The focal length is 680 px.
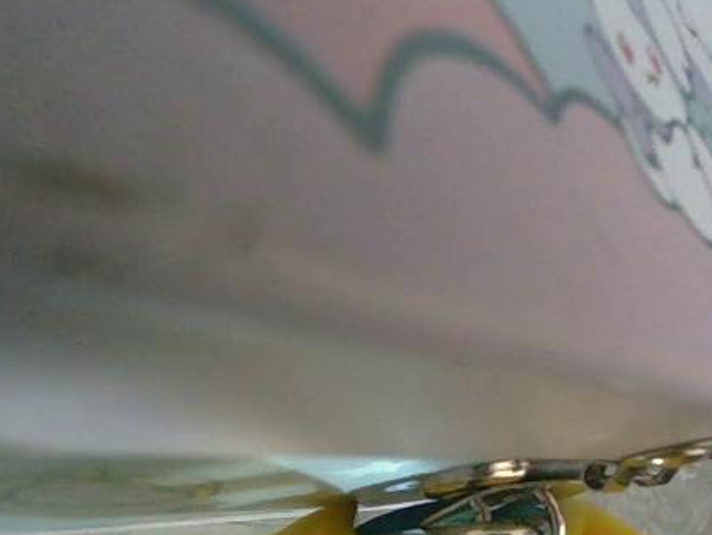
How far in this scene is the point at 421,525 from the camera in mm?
77

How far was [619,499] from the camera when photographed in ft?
1.134

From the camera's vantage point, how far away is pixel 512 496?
0.074 metres

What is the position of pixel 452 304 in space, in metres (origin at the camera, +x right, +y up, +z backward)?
(0.006, -0.002, -0.044)

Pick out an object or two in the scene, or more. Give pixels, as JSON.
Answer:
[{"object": "pale blue picture tin", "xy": [395, 137]}]

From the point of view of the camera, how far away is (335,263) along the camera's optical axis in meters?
0.039

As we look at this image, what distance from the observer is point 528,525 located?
72 mm

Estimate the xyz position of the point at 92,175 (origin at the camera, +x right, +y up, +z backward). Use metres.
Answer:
(-0.013, 0.004, -0.034)

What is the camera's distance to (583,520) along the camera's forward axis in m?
0.075

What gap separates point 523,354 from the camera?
1.88 inches

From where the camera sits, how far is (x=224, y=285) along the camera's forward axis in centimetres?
3.7
